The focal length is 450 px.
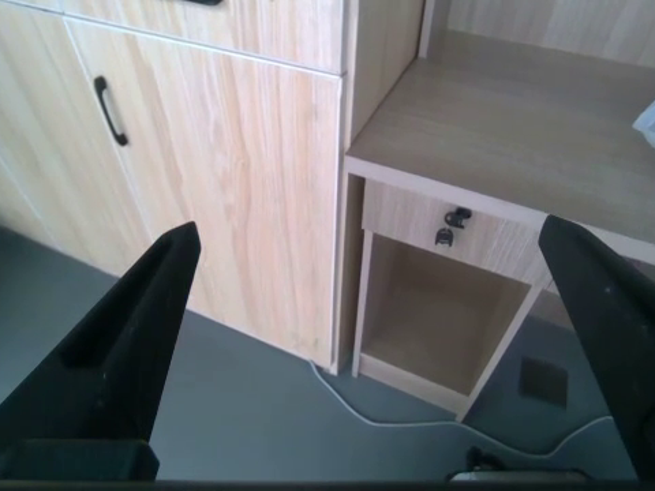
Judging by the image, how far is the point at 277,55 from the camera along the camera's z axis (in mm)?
528

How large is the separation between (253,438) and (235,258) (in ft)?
1.455

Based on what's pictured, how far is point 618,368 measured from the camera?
9.3 cm

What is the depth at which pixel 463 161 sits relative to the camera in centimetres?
59.0

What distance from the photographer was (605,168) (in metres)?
0.587

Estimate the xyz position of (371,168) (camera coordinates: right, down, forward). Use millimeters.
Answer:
(59, -100, 587)

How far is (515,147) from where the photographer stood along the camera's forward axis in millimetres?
612

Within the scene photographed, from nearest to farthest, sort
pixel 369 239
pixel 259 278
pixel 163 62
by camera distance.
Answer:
1. pixel 163 62
2. pixel 369 239
3. pixel 259 278

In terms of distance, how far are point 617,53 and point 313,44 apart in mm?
584

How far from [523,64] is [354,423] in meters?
0.820

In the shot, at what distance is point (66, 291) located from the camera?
4.223ft

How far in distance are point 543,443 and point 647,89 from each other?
756 mm

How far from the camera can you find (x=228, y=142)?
0.658 metres

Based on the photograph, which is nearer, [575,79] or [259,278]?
[575,79]

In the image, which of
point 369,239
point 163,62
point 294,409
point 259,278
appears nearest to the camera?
point 163,62

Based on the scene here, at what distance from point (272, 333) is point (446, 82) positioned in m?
0.642

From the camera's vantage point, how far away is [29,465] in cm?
6.3

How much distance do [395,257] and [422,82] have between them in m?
0.374

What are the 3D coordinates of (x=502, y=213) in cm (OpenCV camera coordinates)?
(21.6, -3.9, 54.8)

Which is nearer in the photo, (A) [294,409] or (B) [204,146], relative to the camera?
(B) [204,146]

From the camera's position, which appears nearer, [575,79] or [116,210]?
[575,79]

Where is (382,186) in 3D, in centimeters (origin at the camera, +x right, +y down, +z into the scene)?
(7.6, -8.0, 61.1)

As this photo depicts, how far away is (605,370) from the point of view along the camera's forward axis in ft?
0.323
